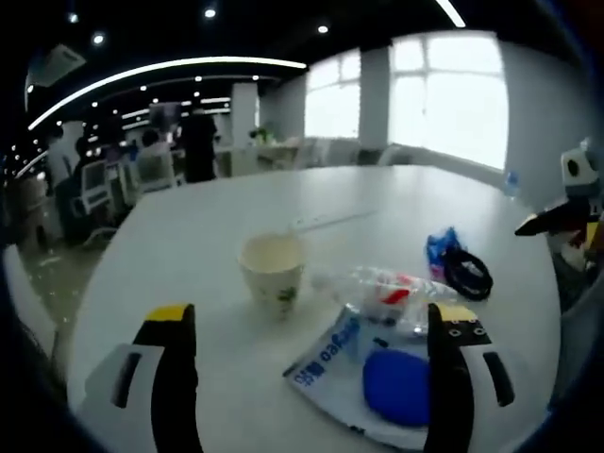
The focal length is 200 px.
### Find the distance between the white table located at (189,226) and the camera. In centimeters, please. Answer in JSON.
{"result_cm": 40.5}

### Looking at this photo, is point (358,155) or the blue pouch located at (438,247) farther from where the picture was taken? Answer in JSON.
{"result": "point (358,155)"}

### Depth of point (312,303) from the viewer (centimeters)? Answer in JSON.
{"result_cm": 23.3}

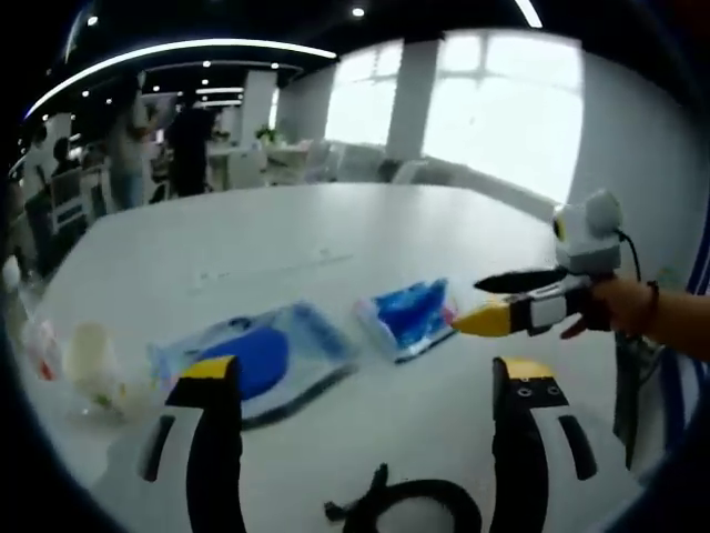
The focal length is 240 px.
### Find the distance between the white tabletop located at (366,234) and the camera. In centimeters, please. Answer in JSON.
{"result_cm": 54.9}

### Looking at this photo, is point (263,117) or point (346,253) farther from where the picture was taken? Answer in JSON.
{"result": "point (263,117)"}

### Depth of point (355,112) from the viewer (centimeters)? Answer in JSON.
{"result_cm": 329.8}

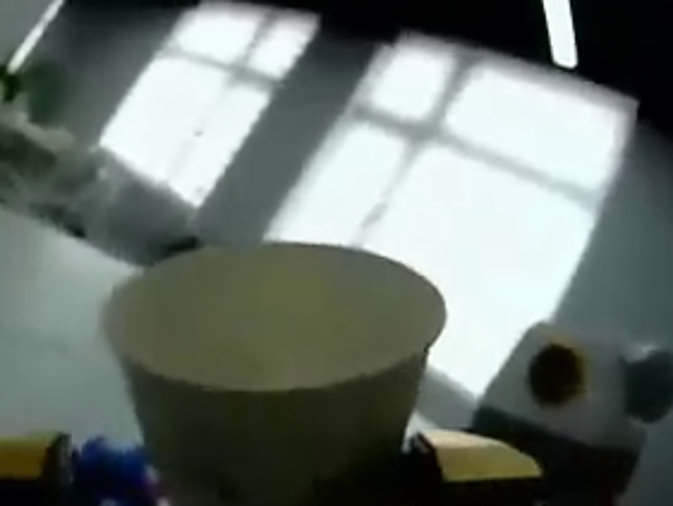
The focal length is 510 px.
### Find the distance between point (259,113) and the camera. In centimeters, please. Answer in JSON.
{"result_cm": 352.7}

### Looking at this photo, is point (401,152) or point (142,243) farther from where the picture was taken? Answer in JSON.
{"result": "point (401,152)"}

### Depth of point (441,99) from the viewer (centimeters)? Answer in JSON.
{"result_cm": 295.2}

